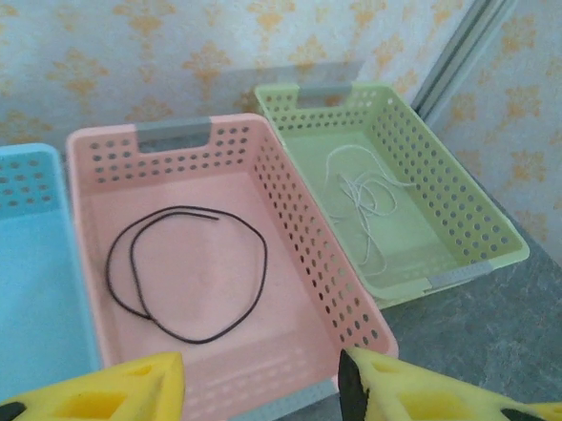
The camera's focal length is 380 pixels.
From which side should air be blown at the blue basket at (22, 336) to move it away from the photo's middle, right or left?
(1) left (2) right
Answer: (2) right
Viewed in portrait after a clockwise quarter-turn, does the green basket at (446, 236) lie toward the bottom or top?
(1) top (2) bottom
Answer: (2) bottom
Which half of the photo would a careless crop have to discard to lose the part of the green basket at (446, 236), right or left?
(1) right (2) left
Answer: (1) right
